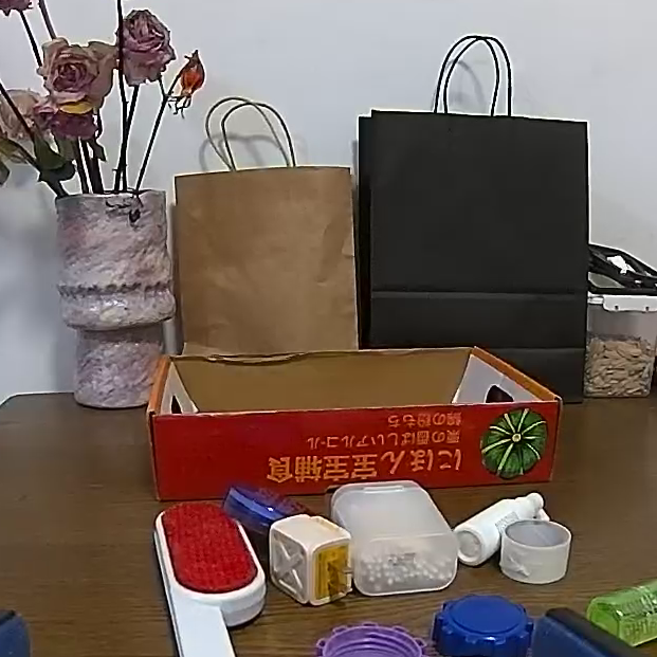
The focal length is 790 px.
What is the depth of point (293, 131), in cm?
92.5
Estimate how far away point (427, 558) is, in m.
0.466
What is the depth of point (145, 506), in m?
0.615
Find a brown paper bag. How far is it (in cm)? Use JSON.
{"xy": [266, 261], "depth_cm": 90.0}
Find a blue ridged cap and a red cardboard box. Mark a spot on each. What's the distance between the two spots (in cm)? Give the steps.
Blue ridged cap: at (477, 624), depth ≈ 40.0 cm
Red cardboard box: at (289, 424), depth ≈ 60.8 cm
Gap in the image plane ≈ 14.4 cm
Depth gap = 60.8 − 40.0 = 20.8 cm
Total distance = √(gap in the image plane² + depth gap²) = √(14.4² + 20.8²) = 25.3 cm
